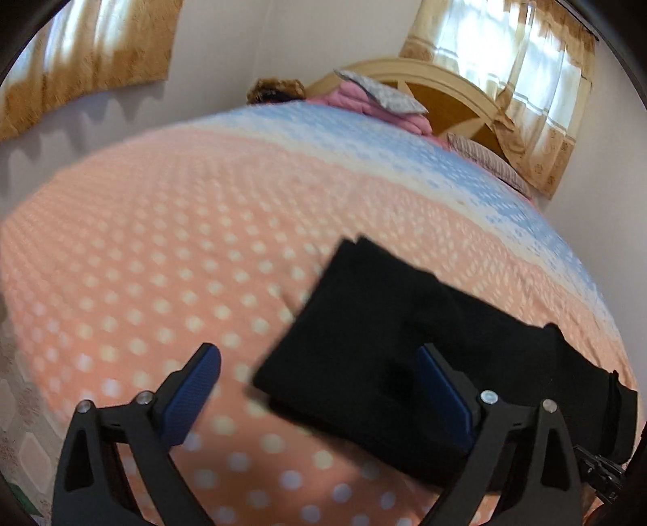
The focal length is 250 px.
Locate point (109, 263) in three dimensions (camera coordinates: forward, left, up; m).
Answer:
(0.126, 0.142, 0.010)

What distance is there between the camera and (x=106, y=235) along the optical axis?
13.9cm

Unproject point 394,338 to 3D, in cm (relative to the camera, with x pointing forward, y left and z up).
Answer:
(12.6, -4.1, -3.3)

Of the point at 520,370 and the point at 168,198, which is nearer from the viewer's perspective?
the point at 520,370

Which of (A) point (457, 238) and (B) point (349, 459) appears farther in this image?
(A) point (457, 238)

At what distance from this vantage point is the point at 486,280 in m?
0.236

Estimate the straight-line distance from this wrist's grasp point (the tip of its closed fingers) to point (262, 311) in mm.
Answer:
35

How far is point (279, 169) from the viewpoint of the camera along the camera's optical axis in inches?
11.14

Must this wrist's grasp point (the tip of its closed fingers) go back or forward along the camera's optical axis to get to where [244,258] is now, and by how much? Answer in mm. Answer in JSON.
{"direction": "forward", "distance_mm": 31}

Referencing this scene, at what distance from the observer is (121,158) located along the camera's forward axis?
0.235 m

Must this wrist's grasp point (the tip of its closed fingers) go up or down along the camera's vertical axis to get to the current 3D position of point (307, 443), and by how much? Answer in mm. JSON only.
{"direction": "down", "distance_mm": 41}

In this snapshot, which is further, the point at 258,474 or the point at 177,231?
the point at 177,231

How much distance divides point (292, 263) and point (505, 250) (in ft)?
1.158

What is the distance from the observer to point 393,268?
0.517 feet

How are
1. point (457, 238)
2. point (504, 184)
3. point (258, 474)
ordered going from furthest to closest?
point (504, 184), point (457, 238), point (258, 474)

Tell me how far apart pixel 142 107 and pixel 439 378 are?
57.80 inches

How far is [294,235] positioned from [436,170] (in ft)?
1.628

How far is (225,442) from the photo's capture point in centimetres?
8.6

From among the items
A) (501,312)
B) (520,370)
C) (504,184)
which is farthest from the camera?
(504,184)

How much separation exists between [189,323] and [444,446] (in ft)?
0.477

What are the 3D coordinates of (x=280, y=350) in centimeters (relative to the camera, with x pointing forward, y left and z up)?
(10.8, 1.7, -3.3)

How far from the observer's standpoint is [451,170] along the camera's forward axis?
24.77 inches

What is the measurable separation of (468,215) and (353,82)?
1165 mm

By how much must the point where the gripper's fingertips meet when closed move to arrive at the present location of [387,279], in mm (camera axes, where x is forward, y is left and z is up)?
(20, -44, 33)

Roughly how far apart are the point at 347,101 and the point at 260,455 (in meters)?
1.392

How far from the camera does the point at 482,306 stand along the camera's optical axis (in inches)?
6.45

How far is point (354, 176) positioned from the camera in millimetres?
332
